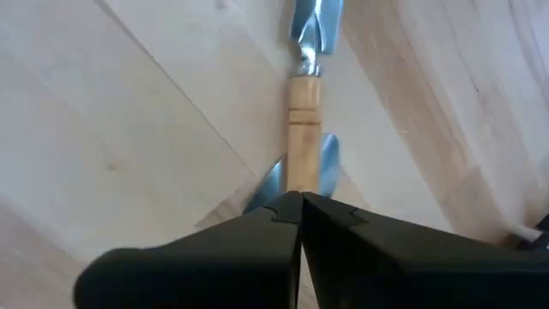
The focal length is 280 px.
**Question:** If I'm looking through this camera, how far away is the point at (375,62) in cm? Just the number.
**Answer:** 15.8

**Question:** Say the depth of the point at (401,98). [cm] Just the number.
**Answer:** 16.8

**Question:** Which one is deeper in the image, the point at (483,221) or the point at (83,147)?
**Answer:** point at (483,221)

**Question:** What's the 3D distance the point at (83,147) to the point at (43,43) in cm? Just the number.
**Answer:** 4.5

